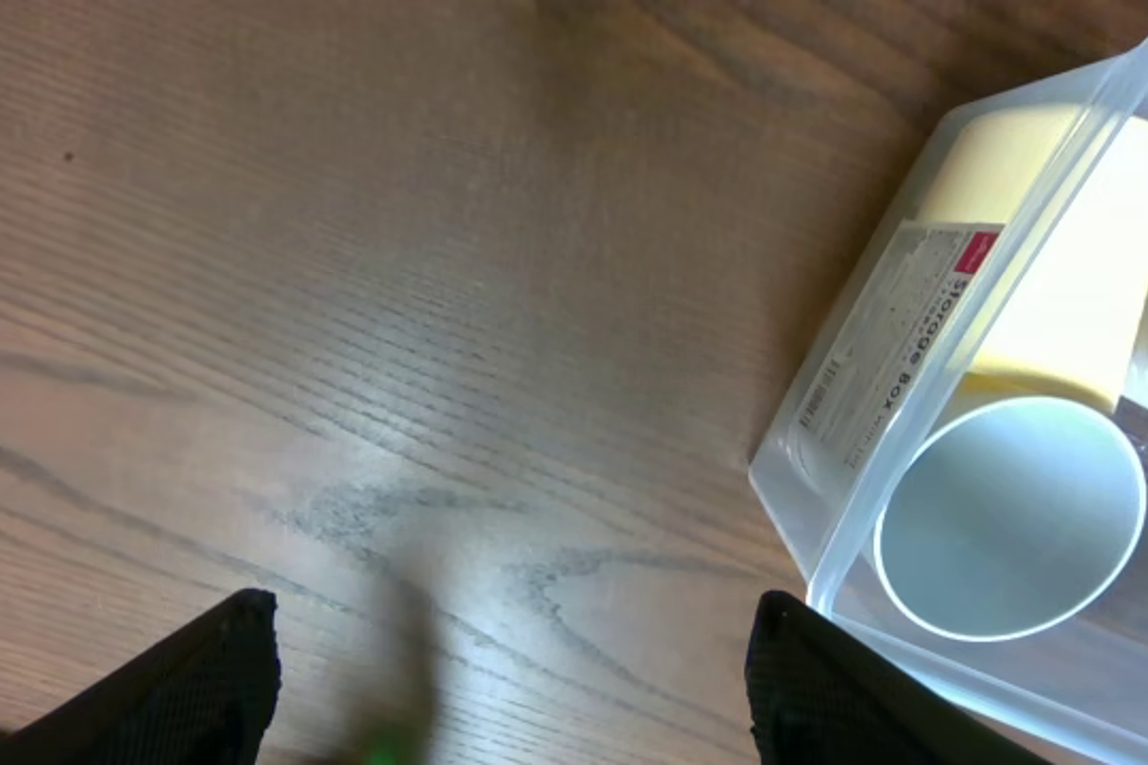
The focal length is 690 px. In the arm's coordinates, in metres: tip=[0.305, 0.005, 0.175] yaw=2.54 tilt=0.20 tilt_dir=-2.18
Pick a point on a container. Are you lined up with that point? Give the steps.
Container: at (1076, 683)
Spot straight below the gripper: (500, 351)
Gap right in the image ≈ 0.263 m
Gap up in the image ≈ -0.152 m
Image right, in the arm's axes = (cos(yaw), sin(yaw)) = (cos(2.54), sin(2.54)) = (-0.824, 0.566)
Image up, in the arm's axes = (-sin(yaw), cos(yaw)) = (-0.566, -0.824)
Move = gap right * image right + gap up * image up = 0.263 * (-0.824, 0.566) + (-0.152) * (-0.566, -0.824) = (-0.131, 0.274) m
Goal = tip + move = (0.305, 0.005) + (-0.131, 0.274) = (0.174, 0.279) m
Distance to move = sqrt((-0.131)^2 + 0.274^2) = 0.304 m
Lined up (within 0.02 m)? 0.304 >= 0.02, so no
